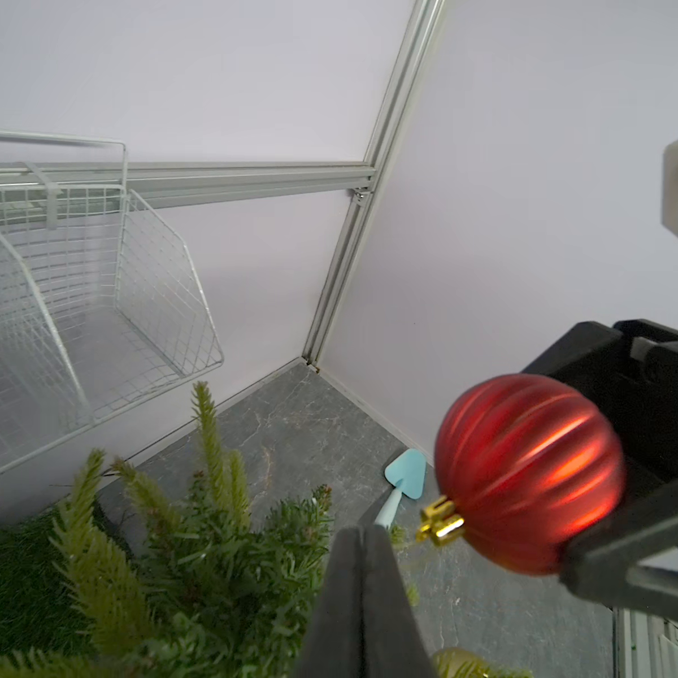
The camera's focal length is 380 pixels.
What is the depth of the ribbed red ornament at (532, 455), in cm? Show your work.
Physical size ≈ 5.0 cm
Edge pixels: (464, 532), (585, 398)
Size in pixels = √((585 − 464)² + (532 − 398)²) = 181 px
Depth = focal length × physical size / size in pixels = 380 × 5.0 / 181 = 10.5 cm
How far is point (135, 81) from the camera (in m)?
0.309
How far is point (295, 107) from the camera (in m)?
0.467
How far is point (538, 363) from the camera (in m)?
0.151
